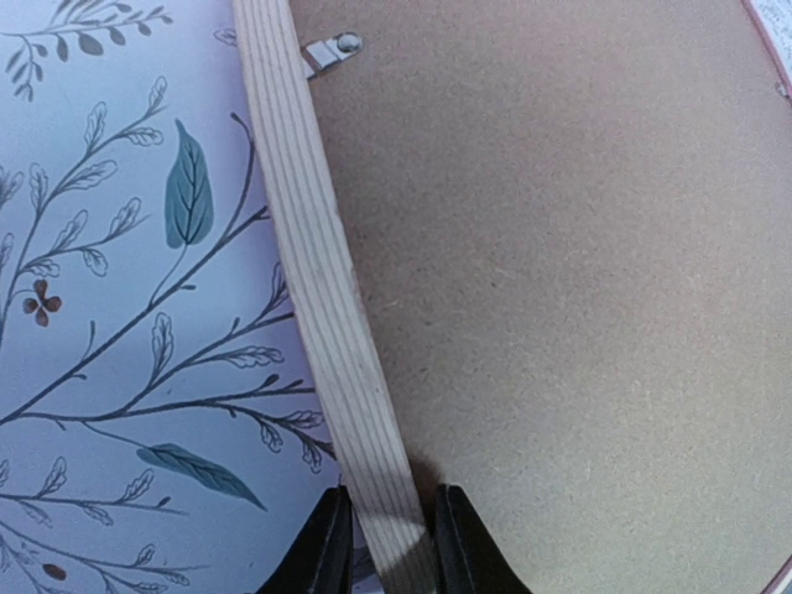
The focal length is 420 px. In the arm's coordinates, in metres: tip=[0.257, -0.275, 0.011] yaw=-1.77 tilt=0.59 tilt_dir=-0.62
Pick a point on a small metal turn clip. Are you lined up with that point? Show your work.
Small metal turn clip: at (328, 52)
Where the gripper would land: (393, 504)
Gap right in the picture ≈ -0.018 m
Gap up in the picture ≈ 0.119 m
Picture right, in the arm's axes = (cos(yaw), sin(yaw)) = (cos(-1.77), sin(-1.77)) = (-0.198, -0.980)
Picture up, in the arm's axes = (-sin(yaw), cos(yaw)) = (0.980, -0.198)
Move = gap right × picture right + gap up × picture up = -0.018 × (-0.198, -0.980) + 0.119 × (0.980, -0.198) = (0.120, -0.006) m
Goal = tip + move = (0.257, -0.275) + (0.120, -0.006) = (0.377, -0.281) m
Length of the move = √(0.120² + (-0.006)²) = 0.120 m
Lined up (within 0.02 m)? 0.120 ≥ 0.02, so no
